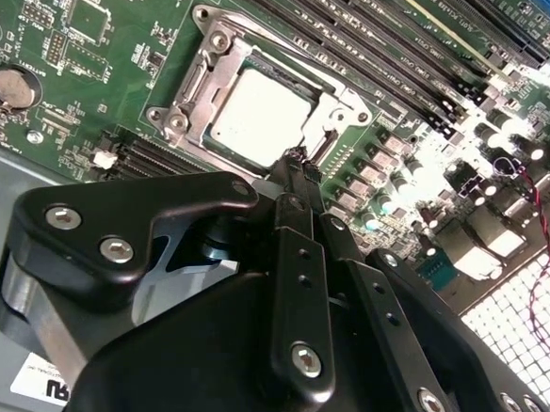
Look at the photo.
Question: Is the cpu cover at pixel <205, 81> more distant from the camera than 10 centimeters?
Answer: Yes.

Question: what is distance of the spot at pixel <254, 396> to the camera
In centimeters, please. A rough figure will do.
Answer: Roughly 6 centimeters.

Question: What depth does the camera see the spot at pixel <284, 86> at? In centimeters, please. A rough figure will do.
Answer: Roughly 18 centimeters.

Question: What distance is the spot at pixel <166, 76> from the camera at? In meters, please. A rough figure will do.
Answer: Roughly 0.18 meters.

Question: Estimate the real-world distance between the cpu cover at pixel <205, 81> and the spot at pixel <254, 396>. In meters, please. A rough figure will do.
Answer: Roughly 0.15 meters.

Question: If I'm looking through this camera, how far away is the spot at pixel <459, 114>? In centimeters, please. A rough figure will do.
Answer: Roughly 18 centimeters.

